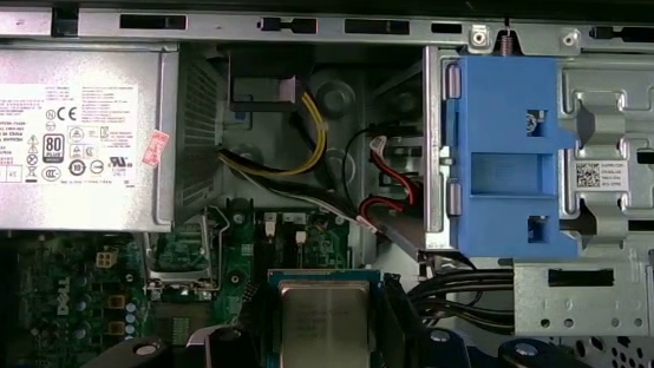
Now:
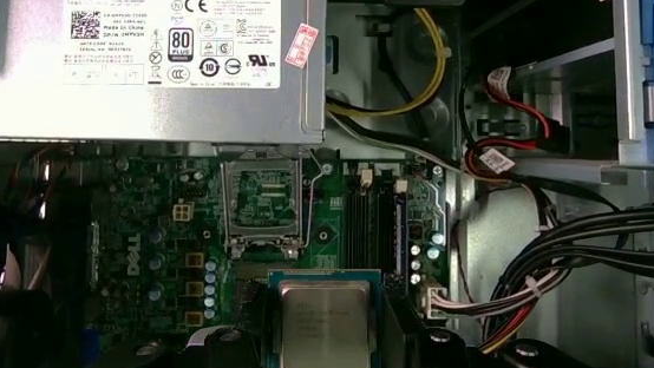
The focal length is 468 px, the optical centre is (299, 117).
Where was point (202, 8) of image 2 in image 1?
[72, 117]
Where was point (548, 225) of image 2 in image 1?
[427, 276]
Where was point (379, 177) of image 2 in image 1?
[284, 227]
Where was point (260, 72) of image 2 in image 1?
[119, 172]
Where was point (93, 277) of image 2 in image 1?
[27, 317]
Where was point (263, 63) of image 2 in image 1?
[123, 164]
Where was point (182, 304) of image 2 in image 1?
[106, 341]
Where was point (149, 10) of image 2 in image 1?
[27, 118]
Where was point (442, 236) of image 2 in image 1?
hidden
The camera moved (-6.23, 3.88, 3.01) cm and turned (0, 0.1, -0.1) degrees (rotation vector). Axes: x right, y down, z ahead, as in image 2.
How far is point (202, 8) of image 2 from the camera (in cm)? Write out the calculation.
In image 1: (72, 117)
Lens distortion: small
With the camera's turn undone = (72, 117) rotated by (0, -0.1, 0.1) degrees = (71, 117)
Shift in x = 71 - 202 = -131 px
Pixels from centre = 71 - 299 = -228 px
Depth = (focal length · move right - pixels from centre · move ahead) / shift = (468 · (-6.23) - (-228) · 3.01) / (-131) = (-2915.64 - (-686.28)) / (-131) = -2229.36 / (-131) = 17.0 cm
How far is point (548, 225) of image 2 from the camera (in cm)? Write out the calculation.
In image 1: (427, 276)
Lens distortion: small
With the camera's turn undone = (427, 276) rotated by (0, -0.1, 0.1) degrees = (426, 276)
Shift in x = 426 - 548 = -122 px
Pixels from centre = 426 - 299 = 127 px
Depth = (focal length · move right - pixels from centre · move ahead) / shift = (468 · (-6.23) - 127 · 3.01) / (-122) = (-2915.64 - 382.27) / (-122) = -3297.91 / (-122) = 27.0 cm
